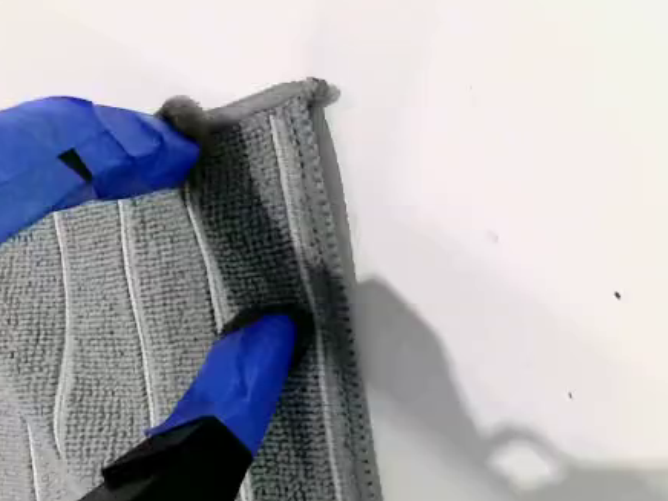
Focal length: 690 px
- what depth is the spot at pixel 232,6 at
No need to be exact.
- roughly 15 centimeters
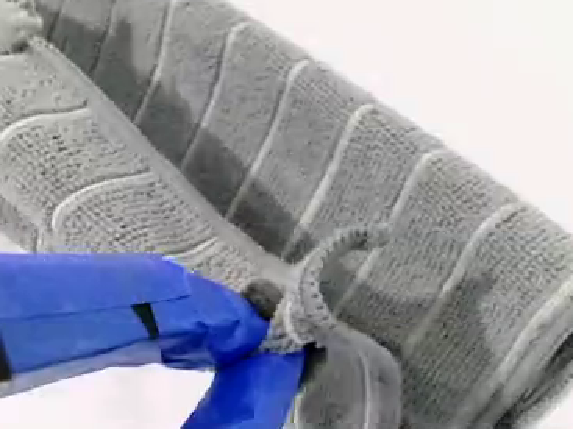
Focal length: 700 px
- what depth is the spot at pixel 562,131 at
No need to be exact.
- roughly 17 centimeters
